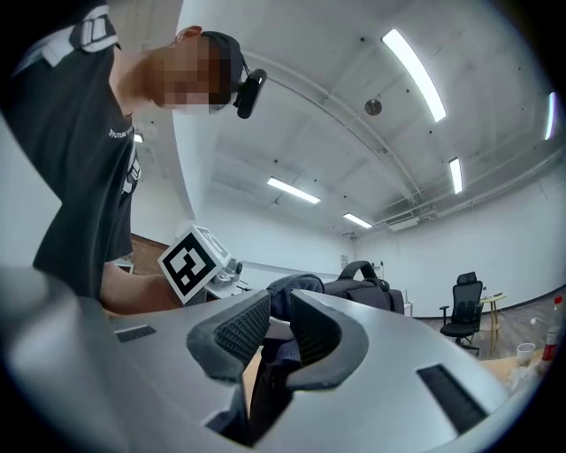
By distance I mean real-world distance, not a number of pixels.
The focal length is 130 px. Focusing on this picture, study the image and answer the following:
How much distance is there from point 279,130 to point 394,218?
405.5 cm

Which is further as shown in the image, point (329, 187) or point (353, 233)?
point (353, 233)

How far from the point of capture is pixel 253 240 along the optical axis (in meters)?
3.50

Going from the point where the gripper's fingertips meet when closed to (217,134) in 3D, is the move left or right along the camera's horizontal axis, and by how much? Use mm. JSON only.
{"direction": "left", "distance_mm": 1187}

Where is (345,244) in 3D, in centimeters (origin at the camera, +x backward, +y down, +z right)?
(-492.7, 79.5, 254.1)

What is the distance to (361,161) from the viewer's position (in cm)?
243.4

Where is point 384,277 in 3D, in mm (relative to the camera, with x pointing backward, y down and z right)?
(-3639, 1769, 3456)

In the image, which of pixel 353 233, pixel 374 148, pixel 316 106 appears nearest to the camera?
pixel 316 106

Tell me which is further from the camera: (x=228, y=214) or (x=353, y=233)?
(x=353, y=233)

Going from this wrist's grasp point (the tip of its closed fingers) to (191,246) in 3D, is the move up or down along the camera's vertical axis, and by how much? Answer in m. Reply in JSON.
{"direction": "up", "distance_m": 0.029}

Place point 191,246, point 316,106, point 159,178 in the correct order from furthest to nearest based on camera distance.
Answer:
point 159,178, point 316,106, point 191,246

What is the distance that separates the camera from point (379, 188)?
297.9 cm

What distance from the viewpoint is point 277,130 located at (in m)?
2.13

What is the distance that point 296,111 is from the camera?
177.8cm

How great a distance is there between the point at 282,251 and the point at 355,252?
330.1 cm

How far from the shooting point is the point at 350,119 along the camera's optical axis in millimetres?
1710

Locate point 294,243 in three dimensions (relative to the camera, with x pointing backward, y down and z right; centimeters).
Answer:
(-397.9, 58.2, 39.9)

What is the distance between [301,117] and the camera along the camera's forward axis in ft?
6.12

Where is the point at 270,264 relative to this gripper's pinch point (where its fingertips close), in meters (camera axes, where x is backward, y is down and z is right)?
(-3.417, 1.021, -0.280)

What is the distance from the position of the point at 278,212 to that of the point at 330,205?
5.205 feet

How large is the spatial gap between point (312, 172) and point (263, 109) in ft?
5.42

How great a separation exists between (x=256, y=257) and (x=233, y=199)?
169.5 cm

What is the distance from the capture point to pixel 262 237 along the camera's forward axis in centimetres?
361.6

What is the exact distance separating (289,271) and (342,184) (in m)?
2.75

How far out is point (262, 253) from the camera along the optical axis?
11.508 ft

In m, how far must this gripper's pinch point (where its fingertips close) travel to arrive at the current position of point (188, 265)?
0.09

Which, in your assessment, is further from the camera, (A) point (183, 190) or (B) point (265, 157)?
(B) point (265, 157)
